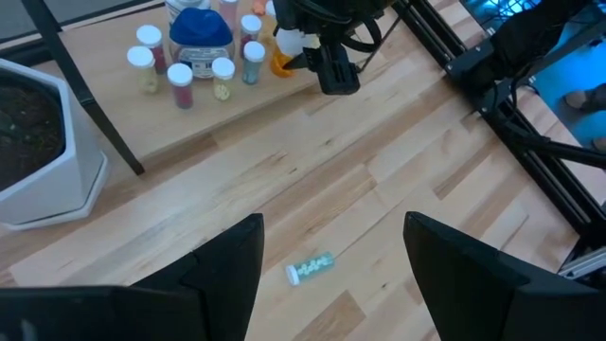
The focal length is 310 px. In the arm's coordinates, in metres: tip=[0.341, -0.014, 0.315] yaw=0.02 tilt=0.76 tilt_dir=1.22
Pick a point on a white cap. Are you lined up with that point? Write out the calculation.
White cap: at (139, 56)
Spot straight below the gripper: (235, 269)
Gap right in the picture ~ -0.133 m
Gap up in the picture ~ 0.219 m
Picture right, in the arm's axes = (cos(yaw), sin(yaw)) = (cos(0.02), sin(0.02)) = (1.000, 0.020)
Picture up, in the arm's axes = (-sin(yaw), cos(yaw)) = (-0.020, 1.000)
Move = gap right * picture right + gap up * picture up = -0.133 * (1.000, 0.020) + 0.219 * (-0.020, 1.000) = (-0.137, 0.216) m
New position = tip + move = (0.341, -0.014) + (-0.137, 0.216) = (0.204, 0.202) m
Length of the move = sqrt((-0.137)**2 + 0.216**2) = 0.256 m
Lined up (within 0.02 m)? 0.256 >= 0.02, so no
